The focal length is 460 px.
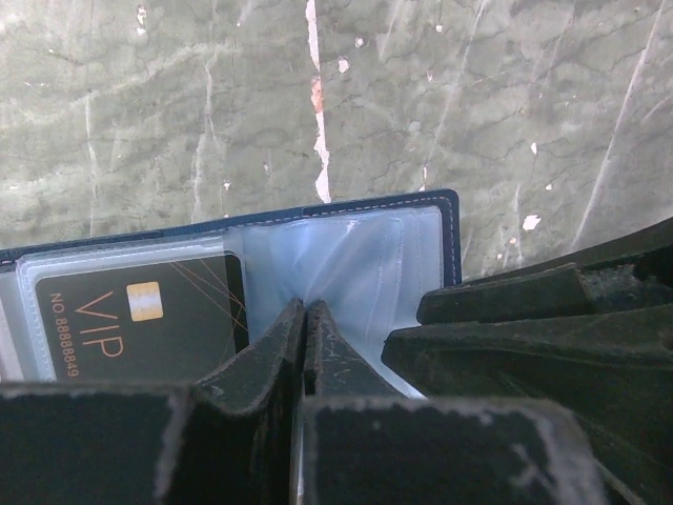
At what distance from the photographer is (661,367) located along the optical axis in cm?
8.0

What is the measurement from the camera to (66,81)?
0.119 metres

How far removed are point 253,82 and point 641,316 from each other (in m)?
0.115

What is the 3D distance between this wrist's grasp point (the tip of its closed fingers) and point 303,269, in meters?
0.013

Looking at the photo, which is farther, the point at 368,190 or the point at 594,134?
the point at 594,134

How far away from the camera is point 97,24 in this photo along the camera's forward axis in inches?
4.65

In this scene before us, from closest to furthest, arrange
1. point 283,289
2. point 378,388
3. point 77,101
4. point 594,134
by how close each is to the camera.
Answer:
point 378,388
point 77,101
point 283,289
point 594,134

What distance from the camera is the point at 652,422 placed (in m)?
0.089

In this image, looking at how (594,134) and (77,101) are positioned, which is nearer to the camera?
(77,101)

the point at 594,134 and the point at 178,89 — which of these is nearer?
the point at 178,89

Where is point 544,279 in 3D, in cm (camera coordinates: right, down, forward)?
(5.7, 0.7, 12.4)

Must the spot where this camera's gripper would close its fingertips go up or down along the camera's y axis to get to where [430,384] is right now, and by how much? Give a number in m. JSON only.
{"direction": "down", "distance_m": 0.018}

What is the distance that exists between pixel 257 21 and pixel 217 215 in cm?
5.8

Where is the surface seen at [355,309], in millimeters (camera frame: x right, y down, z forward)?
(7, 20, 156)

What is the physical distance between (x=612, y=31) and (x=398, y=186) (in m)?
0.104

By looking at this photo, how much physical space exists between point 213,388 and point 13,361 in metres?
0.085

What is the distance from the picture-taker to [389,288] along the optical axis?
0.160 metres

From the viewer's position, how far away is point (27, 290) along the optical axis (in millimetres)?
120

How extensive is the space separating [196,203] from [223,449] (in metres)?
0.105

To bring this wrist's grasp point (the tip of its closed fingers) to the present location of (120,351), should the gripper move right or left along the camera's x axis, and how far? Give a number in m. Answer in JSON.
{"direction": "left", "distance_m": 0.054}

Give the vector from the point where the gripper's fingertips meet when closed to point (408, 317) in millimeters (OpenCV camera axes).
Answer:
(35, 5, 15)

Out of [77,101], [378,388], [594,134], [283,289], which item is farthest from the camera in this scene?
[594,134]

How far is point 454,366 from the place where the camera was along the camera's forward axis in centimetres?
11.8

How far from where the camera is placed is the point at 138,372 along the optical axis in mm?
133

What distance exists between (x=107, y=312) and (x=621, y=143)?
7.93 inches

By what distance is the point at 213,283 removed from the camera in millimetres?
134

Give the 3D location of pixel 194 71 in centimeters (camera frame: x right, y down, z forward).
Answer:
(-4.1, -5.2, 12.9)
